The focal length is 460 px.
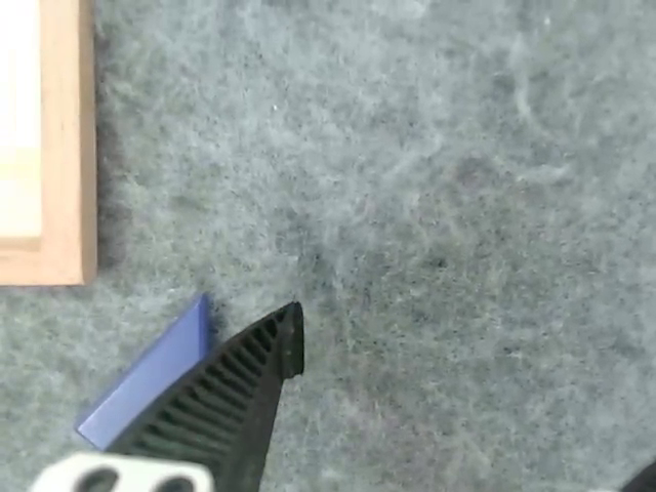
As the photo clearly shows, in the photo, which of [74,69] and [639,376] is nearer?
[74,69]

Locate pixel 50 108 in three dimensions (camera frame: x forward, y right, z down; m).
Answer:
(0.122, -0.071, -0.034)

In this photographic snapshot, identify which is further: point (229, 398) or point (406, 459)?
point (406, 459)

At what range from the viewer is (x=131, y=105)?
0.434 ft

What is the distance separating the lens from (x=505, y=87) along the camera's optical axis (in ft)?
0.451

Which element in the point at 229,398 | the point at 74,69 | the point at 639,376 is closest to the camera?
the point at 229,398

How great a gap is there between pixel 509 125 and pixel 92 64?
12.0 cm

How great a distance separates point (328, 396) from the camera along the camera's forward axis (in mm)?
138

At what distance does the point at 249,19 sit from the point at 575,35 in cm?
9.6

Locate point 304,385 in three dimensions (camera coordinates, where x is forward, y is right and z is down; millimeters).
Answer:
(138, -5, 43)

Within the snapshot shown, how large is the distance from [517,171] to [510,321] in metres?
0.045

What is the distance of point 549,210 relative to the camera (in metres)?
0.141

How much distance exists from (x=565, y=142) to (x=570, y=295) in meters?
0.046

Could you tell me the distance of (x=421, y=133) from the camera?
5.40 inches

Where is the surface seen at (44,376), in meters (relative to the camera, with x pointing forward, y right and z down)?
(0.134, -0.080, 0.039)

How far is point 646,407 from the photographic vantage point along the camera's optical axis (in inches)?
5.68

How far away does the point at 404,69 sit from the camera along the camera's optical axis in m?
0.136

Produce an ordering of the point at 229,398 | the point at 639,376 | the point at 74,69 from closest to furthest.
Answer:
the point at 229,398, the point at 74,69, the point at 639,376

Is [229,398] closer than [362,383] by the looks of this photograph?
Yes

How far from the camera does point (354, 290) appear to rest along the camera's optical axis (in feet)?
0.452

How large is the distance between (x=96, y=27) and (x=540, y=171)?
5.29 inches

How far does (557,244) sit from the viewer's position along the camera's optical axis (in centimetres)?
14.1

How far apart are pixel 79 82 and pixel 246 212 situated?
5.5 cm
